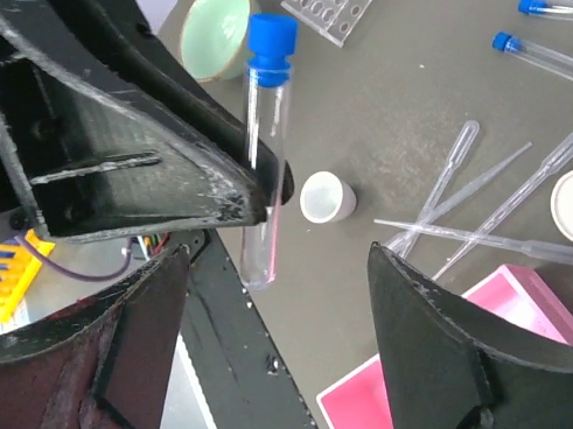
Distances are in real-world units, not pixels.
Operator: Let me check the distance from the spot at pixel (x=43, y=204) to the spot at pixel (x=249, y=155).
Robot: 7.4cm.
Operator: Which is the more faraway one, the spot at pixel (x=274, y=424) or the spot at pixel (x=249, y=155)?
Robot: The spot at pixel (x=274, y=424).
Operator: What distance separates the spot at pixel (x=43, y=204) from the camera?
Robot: 15.2cm.
